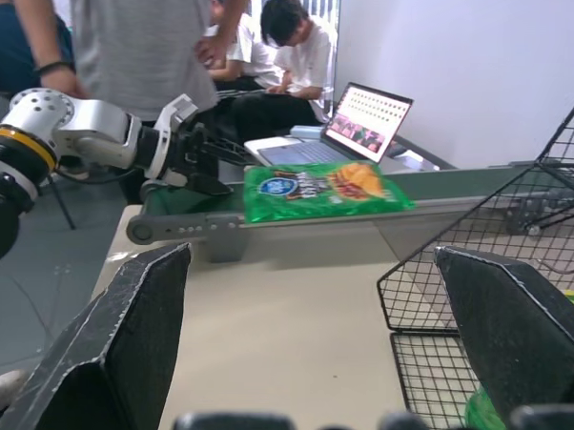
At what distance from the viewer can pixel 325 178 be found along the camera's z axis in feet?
1.694

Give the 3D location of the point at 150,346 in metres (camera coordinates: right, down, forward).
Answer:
(-0.026, 0.025, 0.071)

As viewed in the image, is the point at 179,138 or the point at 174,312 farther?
the point at 179,138

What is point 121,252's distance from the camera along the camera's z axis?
1.646 feet

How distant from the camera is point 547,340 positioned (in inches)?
2.53

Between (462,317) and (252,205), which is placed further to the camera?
(252,205)

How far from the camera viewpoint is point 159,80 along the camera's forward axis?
0.958 meters

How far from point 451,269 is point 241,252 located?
40.5cm

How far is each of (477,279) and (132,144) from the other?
392 mm

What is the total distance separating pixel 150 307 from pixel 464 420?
346mm

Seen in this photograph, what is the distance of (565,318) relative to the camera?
0.209 feet

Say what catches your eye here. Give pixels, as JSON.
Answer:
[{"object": "laptop", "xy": [367, 119]}]

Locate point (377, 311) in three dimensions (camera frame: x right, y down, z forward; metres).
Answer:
(0.103, 0.110, 0.430)

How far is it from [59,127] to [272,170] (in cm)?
26.2

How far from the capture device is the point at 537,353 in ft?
0.217

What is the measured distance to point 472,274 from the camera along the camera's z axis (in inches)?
3.42

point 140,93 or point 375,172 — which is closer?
point 375,172

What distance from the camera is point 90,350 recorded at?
0.058 m
